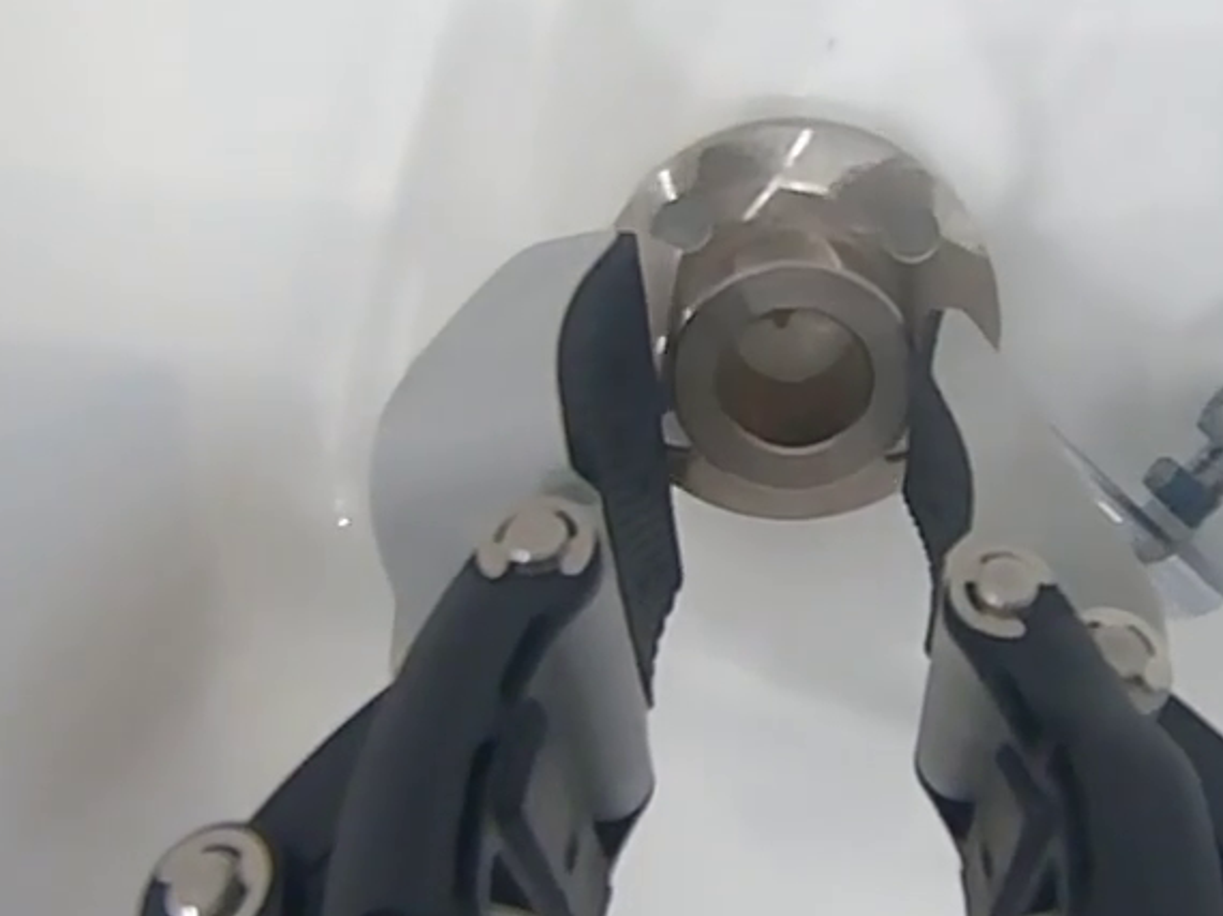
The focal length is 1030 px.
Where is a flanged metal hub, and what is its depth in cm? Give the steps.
Pixel: (799, 245)
Endpoints: (776, 119), (865, 503)
Size in pixels = sqrt((865 - 776)^2 + (503 - 119)^2) = 394 px
Real size ≈ 5.4 cm
Depth = focal length * real size / size in pixels = 1030 * 5.4 / 394 = 14.1 cm
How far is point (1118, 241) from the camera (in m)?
0.145
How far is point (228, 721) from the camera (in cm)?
18.2
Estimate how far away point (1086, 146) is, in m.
0.140
